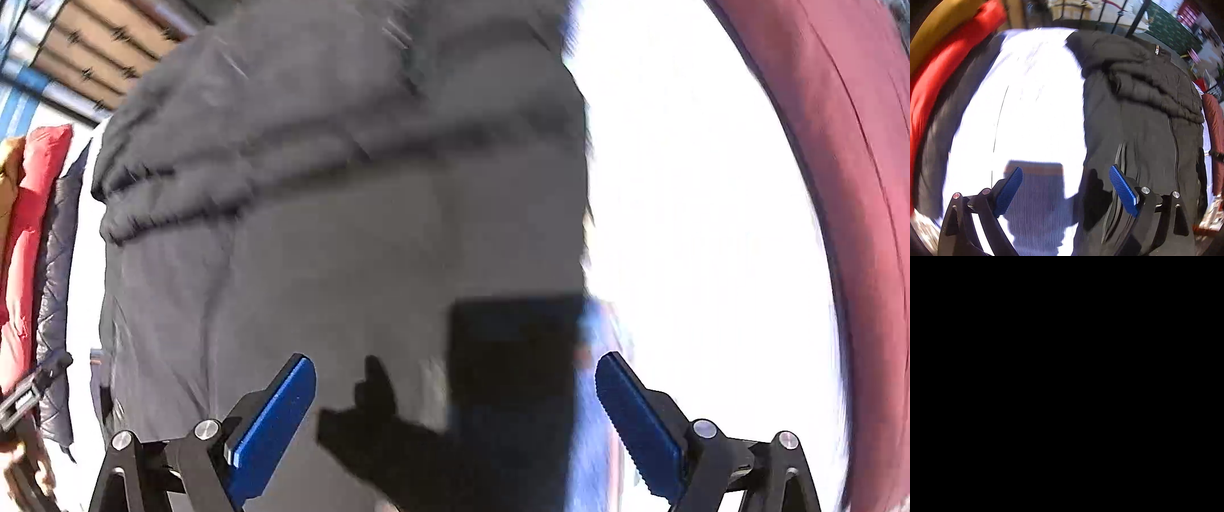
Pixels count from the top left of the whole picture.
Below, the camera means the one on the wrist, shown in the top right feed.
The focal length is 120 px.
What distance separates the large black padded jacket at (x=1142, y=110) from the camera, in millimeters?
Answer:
Around 193 millimeters
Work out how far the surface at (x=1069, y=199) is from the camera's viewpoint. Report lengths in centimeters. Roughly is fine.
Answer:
Around 17 centimeters
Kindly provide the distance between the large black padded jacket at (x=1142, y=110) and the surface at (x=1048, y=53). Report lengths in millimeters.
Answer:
Around 238 millimeters
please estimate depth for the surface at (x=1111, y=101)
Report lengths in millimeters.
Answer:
Around 187 millimeters
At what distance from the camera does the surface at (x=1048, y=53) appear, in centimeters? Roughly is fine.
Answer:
Around 24 centimeters
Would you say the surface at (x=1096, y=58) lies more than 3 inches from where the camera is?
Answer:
Yes
